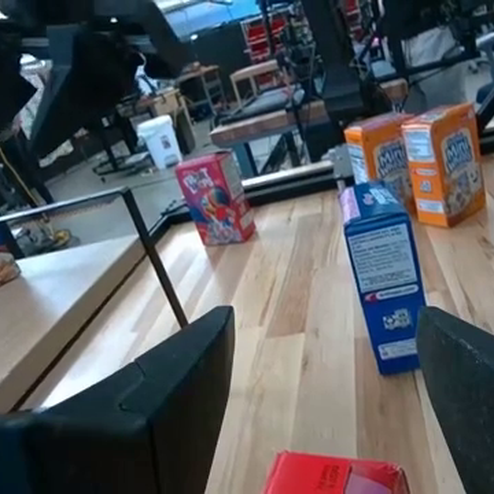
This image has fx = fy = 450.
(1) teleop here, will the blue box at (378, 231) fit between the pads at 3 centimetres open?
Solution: No
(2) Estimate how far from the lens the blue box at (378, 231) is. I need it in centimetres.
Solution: I'd estimate 27.5 centimetres.
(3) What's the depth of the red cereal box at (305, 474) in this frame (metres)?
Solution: Its depth is about 0.122 metres.
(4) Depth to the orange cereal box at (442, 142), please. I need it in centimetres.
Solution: 47.0 centimetres.
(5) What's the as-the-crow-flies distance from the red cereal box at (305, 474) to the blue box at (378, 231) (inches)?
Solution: roughly 7.0 inches
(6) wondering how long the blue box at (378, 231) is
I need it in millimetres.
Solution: I'd guess 137 millimetres.
